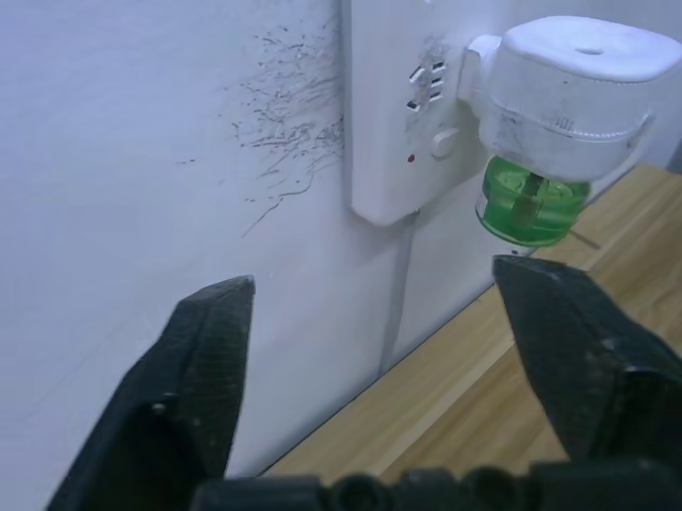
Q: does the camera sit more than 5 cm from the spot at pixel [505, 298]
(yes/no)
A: Yes
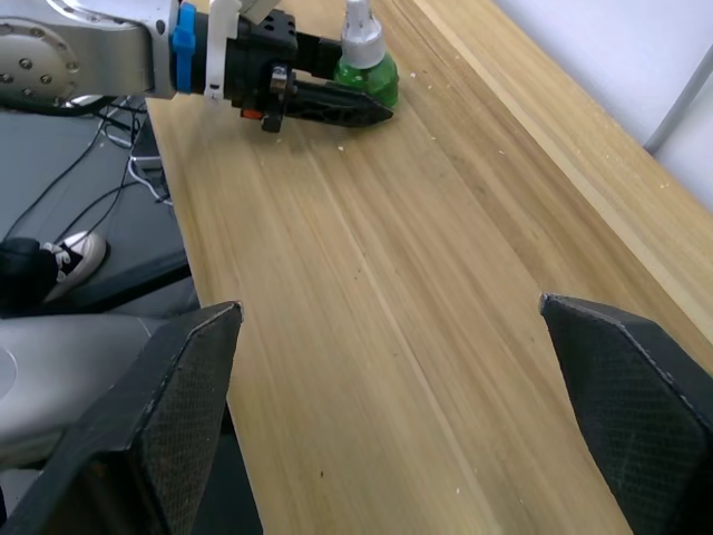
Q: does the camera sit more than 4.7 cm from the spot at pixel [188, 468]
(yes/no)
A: Yes
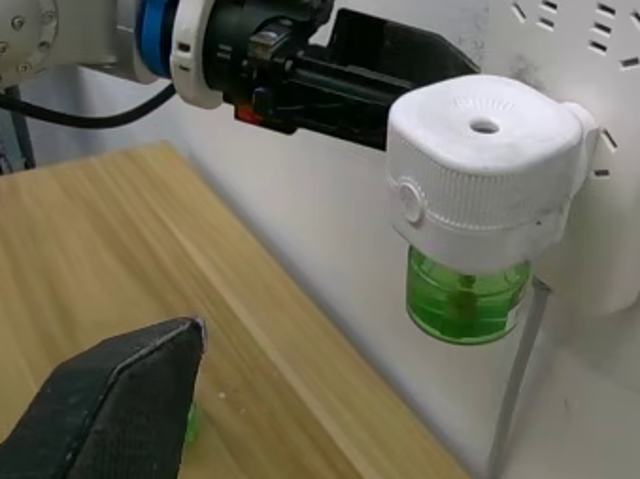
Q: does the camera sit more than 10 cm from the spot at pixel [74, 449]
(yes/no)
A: No
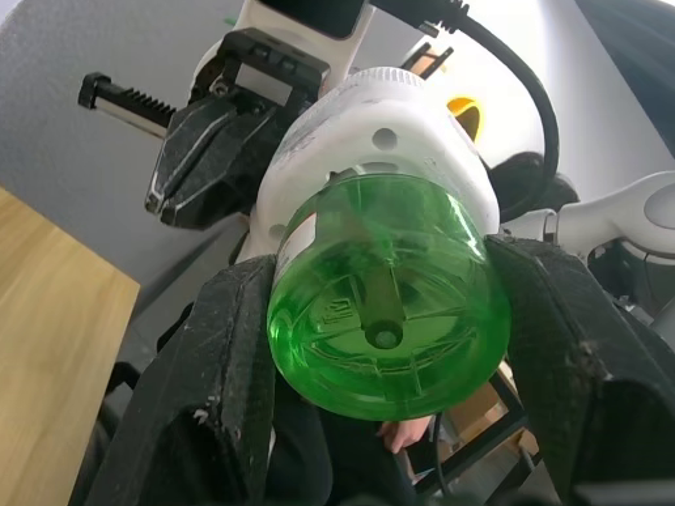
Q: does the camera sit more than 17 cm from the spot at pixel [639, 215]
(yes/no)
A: Yes
